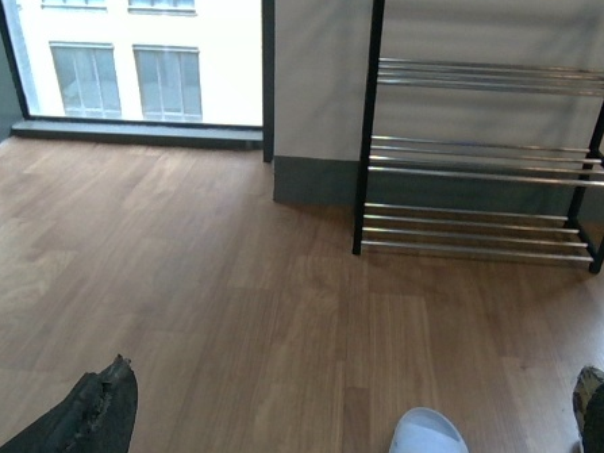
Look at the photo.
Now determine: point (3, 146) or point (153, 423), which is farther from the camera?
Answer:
point (3, 146)
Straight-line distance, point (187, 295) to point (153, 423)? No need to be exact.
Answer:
294 mm
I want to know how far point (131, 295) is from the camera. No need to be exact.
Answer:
974 mm
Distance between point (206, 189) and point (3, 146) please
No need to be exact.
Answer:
749 mm
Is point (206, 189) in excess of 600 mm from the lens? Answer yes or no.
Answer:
yes
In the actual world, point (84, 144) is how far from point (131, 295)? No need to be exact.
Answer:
899 mm
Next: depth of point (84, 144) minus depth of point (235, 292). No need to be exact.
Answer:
719 mm
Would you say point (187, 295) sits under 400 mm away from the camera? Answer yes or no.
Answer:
no
